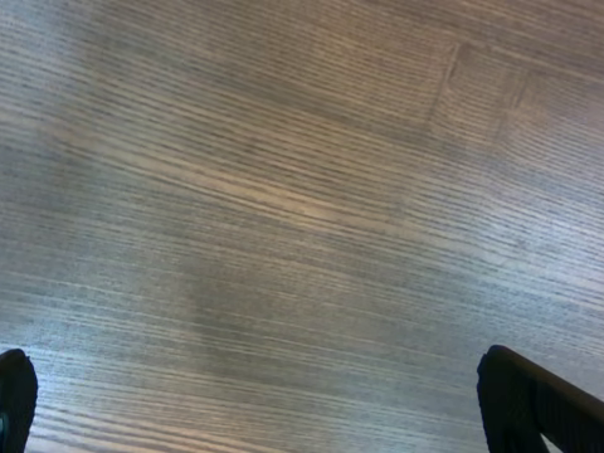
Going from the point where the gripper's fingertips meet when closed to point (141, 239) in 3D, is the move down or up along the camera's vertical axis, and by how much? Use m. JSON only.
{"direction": "up", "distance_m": 0.028}

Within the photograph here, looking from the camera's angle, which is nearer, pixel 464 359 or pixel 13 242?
pixel 13 242

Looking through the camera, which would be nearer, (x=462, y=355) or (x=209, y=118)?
(x=209, y=118)

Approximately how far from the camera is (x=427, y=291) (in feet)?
0.699

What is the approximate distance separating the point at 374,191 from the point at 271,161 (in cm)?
5.1

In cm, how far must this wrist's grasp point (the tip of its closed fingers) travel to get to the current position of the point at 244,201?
10.4

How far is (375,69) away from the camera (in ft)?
0.614

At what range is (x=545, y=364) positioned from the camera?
0.235m

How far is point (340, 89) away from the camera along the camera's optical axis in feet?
0.610

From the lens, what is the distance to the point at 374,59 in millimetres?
186

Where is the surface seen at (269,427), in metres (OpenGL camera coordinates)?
(-0.017, -0.105, -0.213)

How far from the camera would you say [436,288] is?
214 millimetres

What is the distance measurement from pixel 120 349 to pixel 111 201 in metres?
0.072

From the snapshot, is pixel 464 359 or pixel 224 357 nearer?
pixel 224 357

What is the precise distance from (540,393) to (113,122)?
0.172m

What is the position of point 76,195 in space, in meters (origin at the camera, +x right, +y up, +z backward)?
(-0.100, 0.014, -0.173)

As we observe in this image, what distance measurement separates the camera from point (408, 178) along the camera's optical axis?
0.200 metres

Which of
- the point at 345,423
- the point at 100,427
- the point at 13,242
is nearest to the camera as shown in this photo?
the point at 13,242

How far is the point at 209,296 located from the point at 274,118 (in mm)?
88

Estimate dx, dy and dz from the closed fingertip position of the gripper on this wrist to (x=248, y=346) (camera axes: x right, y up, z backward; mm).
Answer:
(-18, -26, -107)

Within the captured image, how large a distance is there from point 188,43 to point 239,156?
5.2 cm

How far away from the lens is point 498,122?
7.99 inches

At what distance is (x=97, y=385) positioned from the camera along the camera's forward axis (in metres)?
0.191

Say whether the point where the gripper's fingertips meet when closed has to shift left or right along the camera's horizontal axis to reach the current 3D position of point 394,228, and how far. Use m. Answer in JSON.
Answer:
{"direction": "right", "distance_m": 0.054}

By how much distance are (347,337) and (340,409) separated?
0.041 m

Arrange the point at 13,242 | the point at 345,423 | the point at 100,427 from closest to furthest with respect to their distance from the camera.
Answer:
the point at 13,242 → the point at 100,427 → the point at 345,423

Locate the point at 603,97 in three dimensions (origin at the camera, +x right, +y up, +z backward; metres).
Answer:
(0.146, 0.063, -0.210)
